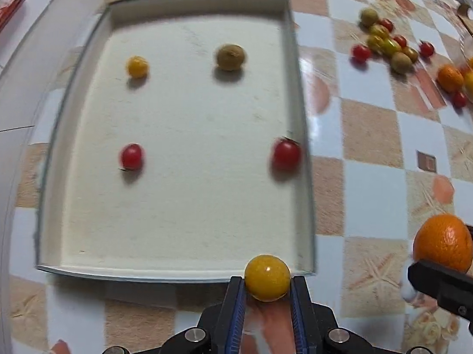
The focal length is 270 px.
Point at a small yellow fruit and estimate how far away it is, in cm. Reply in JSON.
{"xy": [268, 277], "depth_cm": 11.6}
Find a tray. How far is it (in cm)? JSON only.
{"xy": [305, 136], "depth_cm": 19.1}
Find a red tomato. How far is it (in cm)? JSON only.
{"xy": [131, 156], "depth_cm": 18.6}
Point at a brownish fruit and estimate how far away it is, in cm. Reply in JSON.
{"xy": [229, 56], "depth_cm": 20.4}
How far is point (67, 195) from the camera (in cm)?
19.1
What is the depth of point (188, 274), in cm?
19.1
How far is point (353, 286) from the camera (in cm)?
20.6
